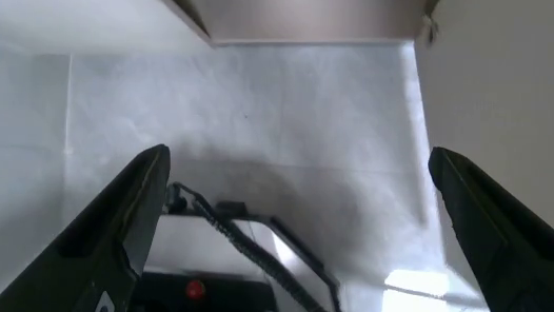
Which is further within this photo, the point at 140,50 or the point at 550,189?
the point at 140,50

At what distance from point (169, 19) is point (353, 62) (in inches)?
15.52

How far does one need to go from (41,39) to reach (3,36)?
0.06 m

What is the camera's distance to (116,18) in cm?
54.6

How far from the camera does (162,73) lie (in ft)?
2.68

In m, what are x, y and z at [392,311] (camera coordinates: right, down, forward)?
(0.246, 0.331, 0.725)

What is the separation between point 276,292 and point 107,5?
50.0 cm

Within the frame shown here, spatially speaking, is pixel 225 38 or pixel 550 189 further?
pixel 225 38

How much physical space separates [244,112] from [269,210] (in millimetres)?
228

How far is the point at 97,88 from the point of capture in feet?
2.74

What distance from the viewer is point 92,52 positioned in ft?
2.33

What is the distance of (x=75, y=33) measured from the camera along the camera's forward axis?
2.012ft

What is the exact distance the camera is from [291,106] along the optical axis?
77.0 cm

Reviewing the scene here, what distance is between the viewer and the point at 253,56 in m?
0.79

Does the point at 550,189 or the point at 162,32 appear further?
the point at 162,32

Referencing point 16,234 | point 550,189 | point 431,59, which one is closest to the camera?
point 550,189

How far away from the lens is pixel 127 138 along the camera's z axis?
826 millimetres

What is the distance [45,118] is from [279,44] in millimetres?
564

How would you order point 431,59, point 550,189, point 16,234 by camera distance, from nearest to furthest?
point 550,189 → point 431,59 → point 16,234

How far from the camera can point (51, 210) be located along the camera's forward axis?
834 mm

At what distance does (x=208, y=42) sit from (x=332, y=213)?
428mm

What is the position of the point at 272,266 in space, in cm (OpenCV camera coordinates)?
(-0.6, 16.4, 51.2)

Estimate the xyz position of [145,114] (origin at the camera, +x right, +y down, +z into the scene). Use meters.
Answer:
(-0.310, -0.099, 0.821)
